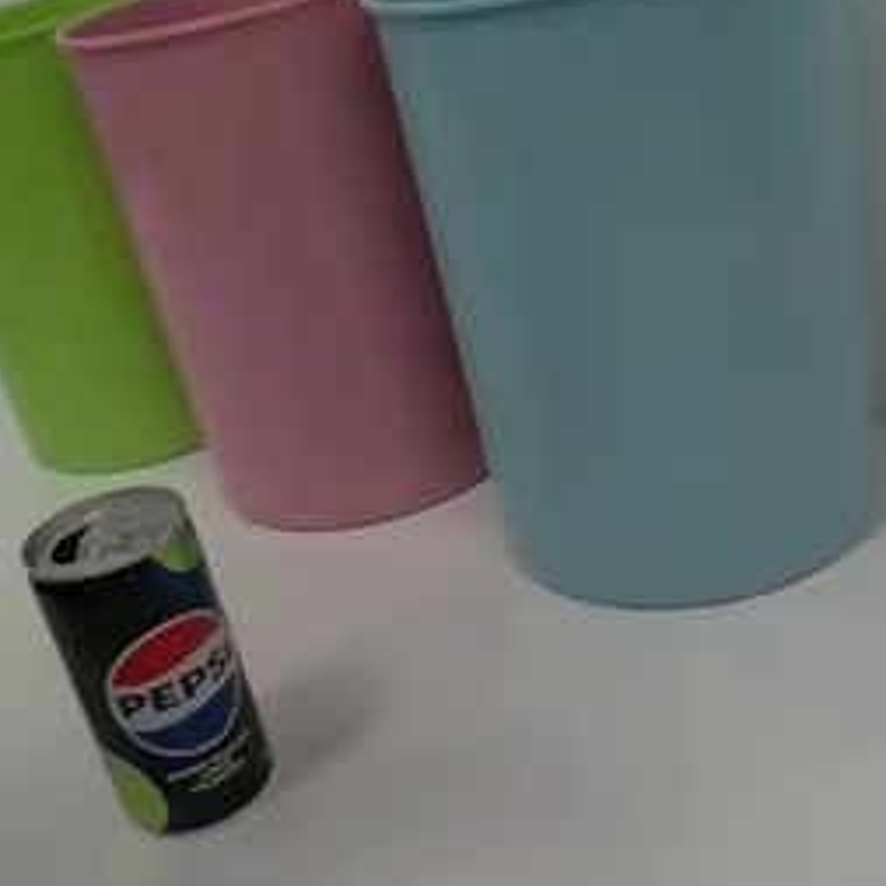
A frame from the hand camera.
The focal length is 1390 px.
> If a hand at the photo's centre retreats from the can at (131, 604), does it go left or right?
Right.
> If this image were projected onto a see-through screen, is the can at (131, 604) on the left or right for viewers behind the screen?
Right.
